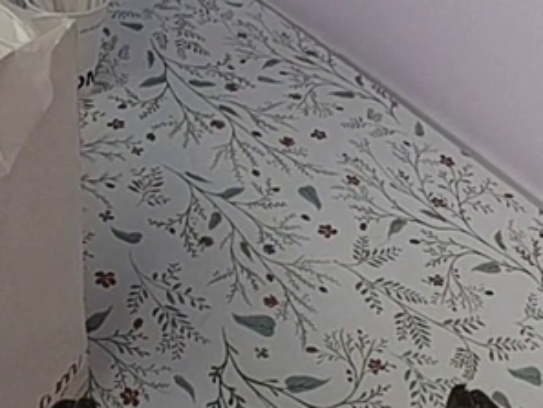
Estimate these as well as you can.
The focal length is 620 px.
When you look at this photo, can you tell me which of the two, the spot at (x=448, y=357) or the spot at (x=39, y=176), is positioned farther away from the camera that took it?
The spot at (x=448, y=357)
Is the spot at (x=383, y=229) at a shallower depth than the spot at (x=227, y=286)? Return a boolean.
False
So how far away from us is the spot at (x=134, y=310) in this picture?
45.8 cm
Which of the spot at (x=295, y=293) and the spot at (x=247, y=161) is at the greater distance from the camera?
The spot at (x=247, y=161)
